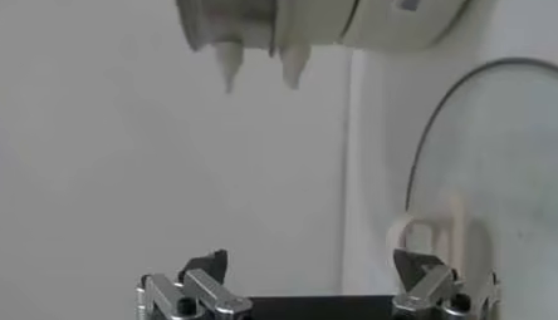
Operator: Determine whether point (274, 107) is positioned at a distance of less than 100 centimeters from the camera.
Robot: Yes.
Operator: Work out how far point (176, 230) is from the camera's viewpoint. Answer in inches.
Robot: 27.6 inches.
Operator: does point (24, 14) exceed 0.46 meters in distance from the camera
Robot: Yes.
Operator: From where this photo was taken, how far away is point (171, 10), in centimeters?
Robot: 66.8 centimeters.
